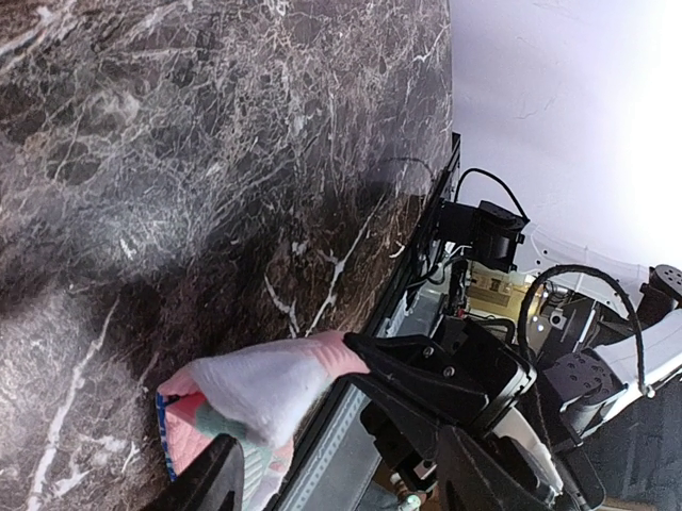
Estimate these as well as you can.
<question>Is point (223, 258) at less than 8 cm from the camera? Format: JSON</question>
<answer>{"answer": false}</answer>
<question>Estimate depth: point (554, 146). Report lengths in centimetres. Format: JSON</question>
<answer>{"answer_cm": 58.3}</answer>
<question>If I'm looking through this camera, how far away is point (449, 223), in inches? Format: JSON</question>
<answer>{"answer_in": 21.1}</answer>
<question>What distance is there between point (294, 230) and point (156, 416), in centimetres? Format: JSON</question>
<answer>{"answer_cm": 13.6}</answer>
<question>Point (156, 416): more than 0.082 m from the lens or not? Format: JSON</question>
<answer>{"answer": true}</answer>
